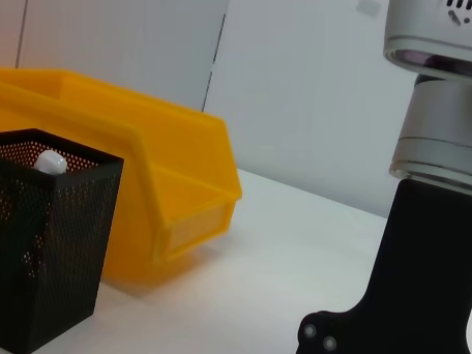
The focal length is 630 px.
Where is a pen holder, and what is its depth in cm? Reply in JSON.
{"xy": [22, 249], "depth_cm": 35.0}
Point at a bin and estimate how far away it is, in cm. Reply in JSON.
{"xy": [180, 189], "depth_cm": 57.4}
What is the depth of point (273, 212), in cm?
75.4
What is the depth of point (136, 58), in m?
0.754
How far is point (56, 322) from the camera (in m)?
0.384
